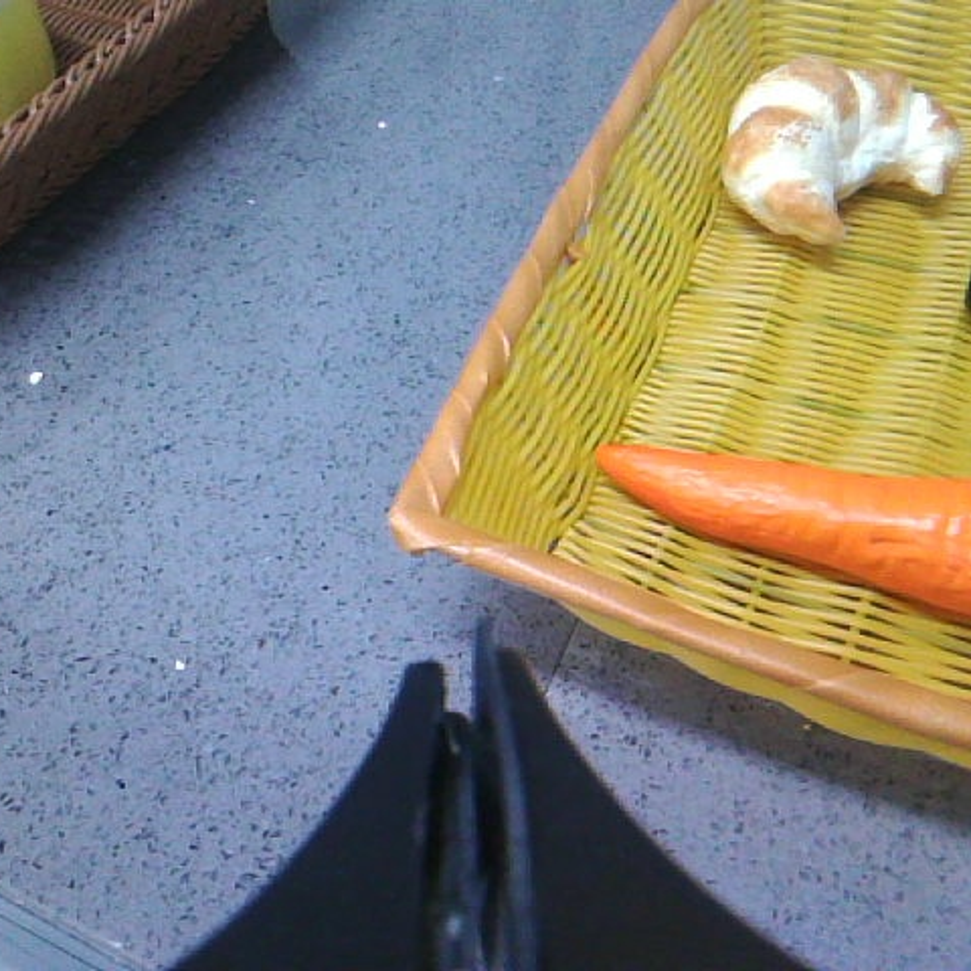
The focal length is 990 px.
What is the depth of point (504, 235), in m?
0.449
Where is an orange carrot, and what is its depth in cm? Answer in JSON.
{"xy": [969, 547], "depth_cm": 28.7}
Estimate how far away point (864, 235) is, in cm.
43.3
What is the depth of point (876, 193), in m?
0.446
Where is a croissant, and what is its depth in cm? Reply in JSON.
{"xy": [822, 130], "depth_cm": 40.5}
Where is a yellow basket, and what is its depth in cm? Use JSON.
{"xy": [654, 318], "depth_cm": 39.2}
